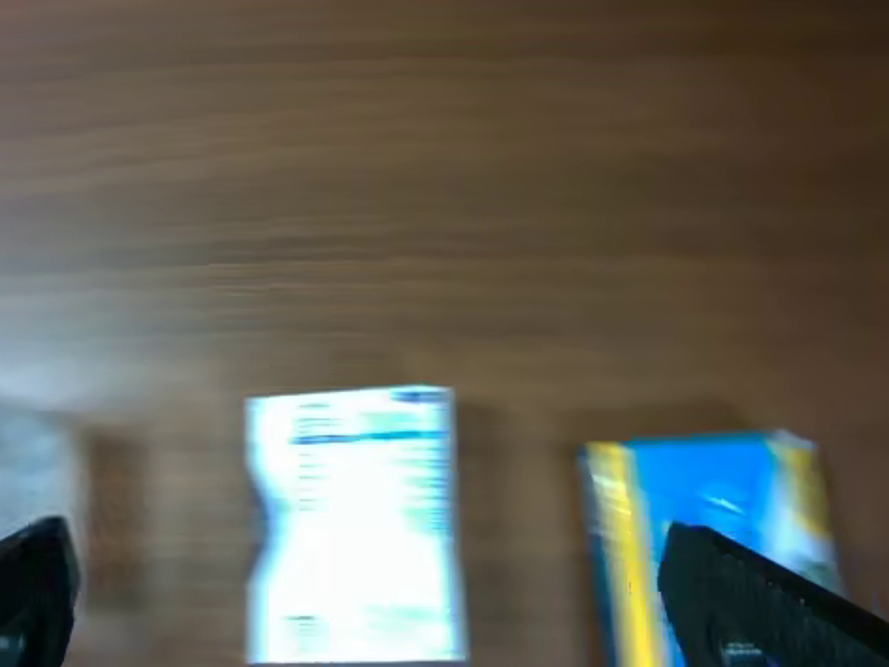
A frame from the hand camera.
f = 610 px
Which is closer to the hand's fingertips, the blue box near <707, 483> or the white box near <355, 526>?
white box

